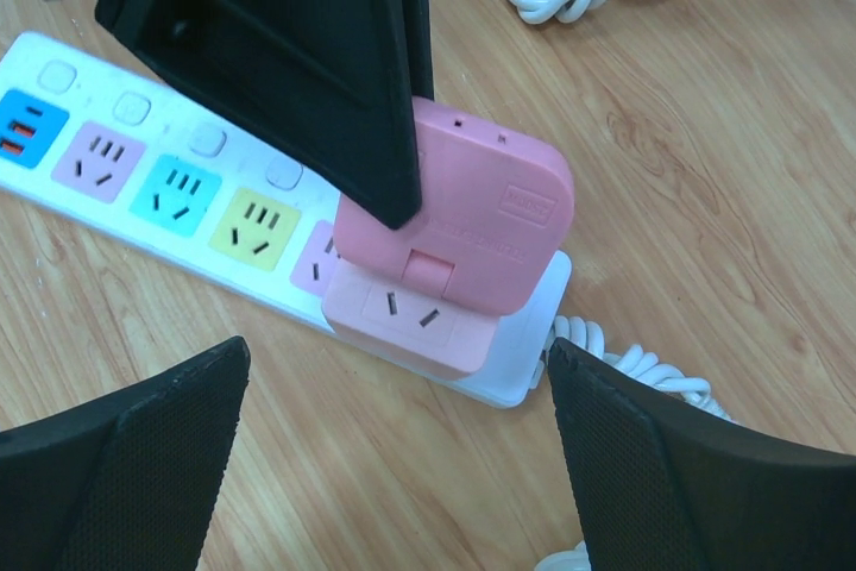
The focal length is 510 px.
How far away from the fingertips is the pink plug at (454, 268)?

The gap from the gripper tips to the pink plug at (454, 268) is around 3.0 centimeters.

Could you work out how far sideways the hand must move to line up with the power strip?

The side-to-side move that centers the gripper on the power strip is 16.8 centimeters to the left.

The power strip — how far ahead of the fingertips along the approach axis?

Along the tool axis, the power strip sits beyond the tool tip by 14.1 centimeters.

